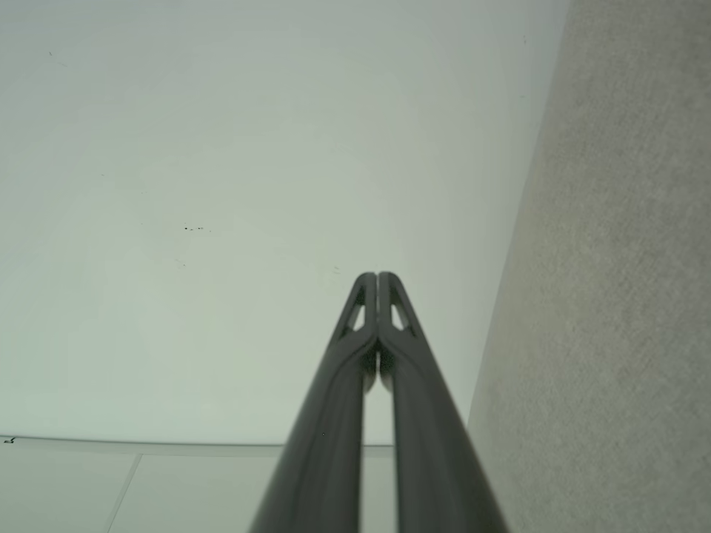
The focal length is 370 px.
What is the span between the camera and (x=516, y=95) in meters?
0.494

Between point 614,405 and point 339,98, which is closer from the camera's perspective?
point 614,405

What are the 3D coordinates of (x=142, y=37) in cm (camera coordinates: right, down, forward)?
(-28.5, -30.7, 48.3)

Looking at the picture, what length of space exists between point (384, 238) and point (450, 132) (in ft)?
0.647

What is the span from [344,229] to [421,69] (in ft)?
0.864

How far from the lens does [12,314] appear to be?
2.288ft

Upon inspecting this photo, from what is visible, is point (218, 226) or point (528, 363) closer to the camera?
point (528, 363)

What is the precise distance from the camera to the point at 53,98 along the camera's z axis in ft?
1.698

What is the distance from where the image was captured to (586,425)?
0.757 feet

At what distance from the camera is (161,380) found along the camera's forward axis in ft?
2.554

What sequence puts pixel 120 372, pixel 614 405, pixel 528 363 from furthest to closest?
1. pixel 120 372
2. pixel 528 363
3. pixel 614 405

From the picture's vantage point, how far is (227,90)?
0.512m

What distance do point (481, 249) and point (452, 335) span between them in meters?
0.189

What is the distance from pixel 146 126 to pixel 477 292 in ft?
1.985

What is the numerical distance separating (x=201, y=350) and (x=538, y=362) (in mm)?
639

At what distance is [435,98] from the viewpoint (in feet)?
1.654

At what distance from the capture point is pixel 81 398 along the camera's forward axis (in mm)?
804

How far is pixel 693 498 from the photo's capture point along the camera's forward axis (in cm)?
14.2

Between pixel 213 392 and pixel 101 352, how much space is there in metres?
0.232

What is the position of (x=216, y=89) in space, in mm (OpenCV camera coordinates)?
(-195, -249, 512)

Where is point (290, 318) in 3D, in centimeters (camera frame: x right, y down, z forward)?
(-12.2, 9.8, 69.4)

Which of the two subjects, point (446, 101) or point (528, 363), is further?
point (446, 101)

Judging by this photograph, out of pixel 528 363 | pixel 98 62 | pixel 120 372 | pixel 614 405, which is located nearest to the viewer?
pixel 614 405
